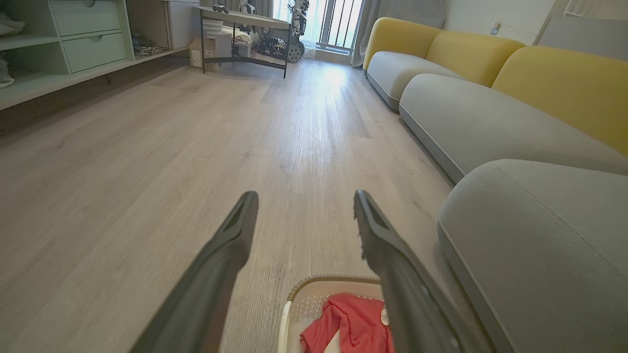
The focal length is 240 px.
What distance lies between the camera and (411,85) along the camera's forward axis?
1627 millimetres

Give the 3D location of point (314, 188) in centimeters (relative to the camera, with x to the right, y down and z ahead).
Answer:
(1.0, 7.7, 93.2)

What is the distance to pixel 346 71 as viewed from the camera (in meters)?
3.132

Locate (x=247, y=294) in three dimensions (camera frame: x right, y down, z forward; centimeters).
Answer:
(-14.9, 29.2, 55.3)

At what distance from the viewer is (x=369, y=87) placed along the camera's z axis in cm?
254.7

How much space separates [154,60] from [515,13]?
3149 mm

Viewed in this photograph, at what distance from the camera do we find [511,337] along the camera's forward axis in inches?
16.82

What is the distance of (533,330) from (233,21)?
229.0 cm

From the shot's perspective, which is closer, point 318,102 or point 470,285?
point 470,285

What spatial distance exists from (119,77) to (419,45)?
2842 mm

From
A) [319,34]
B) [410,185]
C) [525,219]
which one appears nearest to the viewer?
[525,219]

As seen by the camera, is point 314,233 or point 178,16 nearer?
point 314,233

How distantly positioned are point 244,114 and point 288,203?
805 mm

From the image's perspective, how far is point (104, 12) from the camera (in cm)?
113.3

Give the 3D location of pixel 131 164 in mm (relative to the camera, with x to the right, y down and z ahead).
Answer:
(-673, -15, 882)

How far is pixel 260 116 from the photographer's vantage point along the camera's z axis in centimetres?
143.9

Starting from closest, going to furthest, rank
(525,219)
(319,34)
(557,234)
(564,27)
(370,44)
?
(557,234) < (525,219) < (564,27) < (370,44) < (319,34)

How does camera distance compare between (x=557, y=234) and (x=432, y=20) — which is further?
(x=432, y=20)

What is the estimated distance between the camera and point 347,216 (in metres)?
0.827

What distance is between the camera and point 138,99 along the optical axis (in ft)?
4.525

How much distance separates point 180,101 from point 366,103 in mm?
1407

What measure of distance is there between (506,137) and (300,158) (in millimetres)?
794

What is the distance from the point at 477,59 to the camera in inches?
72.27
